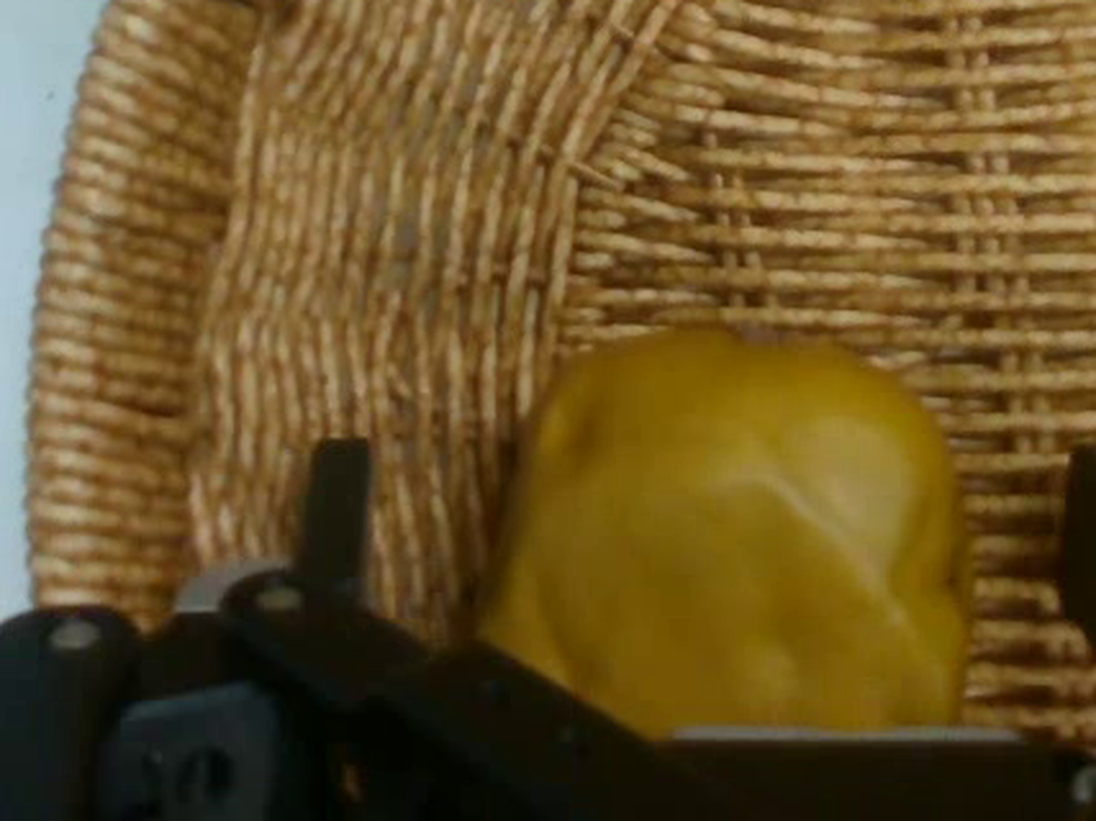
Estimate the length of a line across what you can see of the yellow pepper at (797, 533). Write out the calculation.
Real size ≈ 4.8 cm
Edge pixels: (504, 533), (963, 533)
Size in pixels = 963 - 504 = 459 px
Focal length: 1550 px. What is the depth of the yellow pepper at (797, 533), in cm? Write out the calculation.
Depth = focal length × real size / size in pixels = 1550 × 4.8 / 459 = 16.2 cm
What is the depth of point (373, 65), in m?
0.191
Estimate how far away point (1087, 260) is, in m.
0.198
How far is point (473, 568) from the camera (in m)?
0.203
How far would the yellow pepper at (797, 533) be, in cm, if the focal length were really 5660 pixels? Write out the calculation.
Depth = focal length × real size / size in pixels = 5660 × 4.8 / 459 = 59.2 cm
